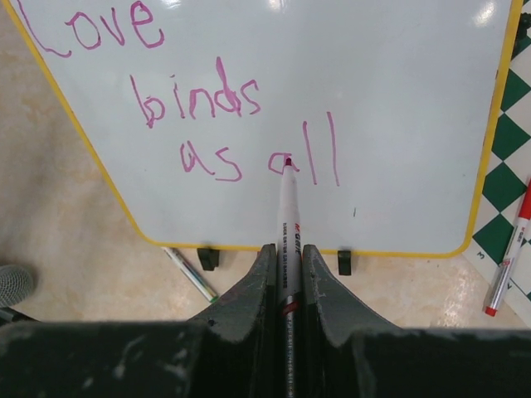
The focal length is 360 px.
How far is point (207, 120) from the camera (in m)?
0.29
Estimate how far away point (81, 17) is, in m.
0.26
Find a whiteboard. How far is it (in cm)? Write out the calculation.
Pixel: (211, 87)
Endpoints: (76, 127), (493, 127)
Size in the image = 493 - 76 = 417 px
Actual size: about 34.8 cm
Depth = focal length * actual size / size in the image = 360 * 34.8 / 417 = 30.0 cm
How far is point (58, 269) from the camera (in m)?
0.46
